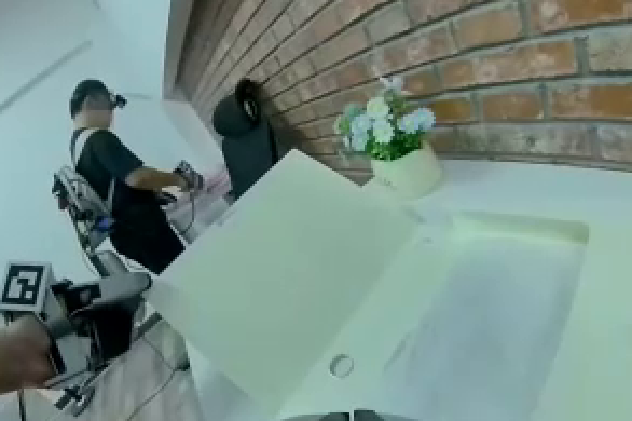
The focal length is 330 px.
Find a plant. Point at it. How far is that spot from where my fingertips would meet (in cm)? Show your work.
Where the fingertips would meet: at (329, 410), depth ≈ 10.7 cm
Plant: at (380, 130), depth ≈ 48.0 cm
Forward = object depth − fingertip depth = 48.0 − 10.7 = 37.3 cm
Right of the fingertips ≈ 5.4 cm
Down from the fingertips ≈ -24.6 cm
Straight-line distance = √(forward² + right² + down²) = √(37.3² + 5.4² + (-24.6)²) = 45.0 cm
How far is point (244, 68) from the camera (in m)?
1.08
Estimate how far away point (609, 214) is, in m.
0.33
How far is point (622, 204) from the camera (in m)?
0.33
